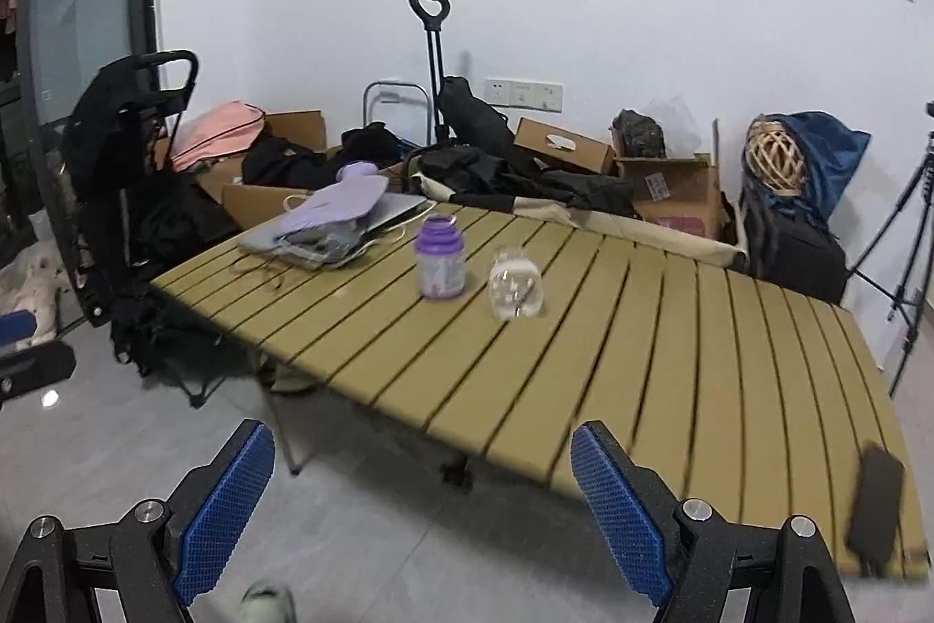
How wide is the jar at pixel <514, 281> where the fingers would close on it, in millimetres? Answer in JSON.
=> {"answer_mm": 65}
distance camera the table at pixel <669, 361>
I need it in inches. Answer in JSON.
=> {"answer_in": 16.4}
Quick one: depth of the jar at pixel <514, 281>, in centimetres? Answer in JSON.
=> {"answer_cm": 48.8}
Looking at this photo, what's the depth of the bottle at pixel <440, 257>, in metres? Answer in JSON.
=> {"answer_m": 0.509}
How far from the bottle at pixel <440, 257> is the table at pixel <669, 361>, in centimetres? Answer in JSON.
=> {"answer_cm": 29.7}
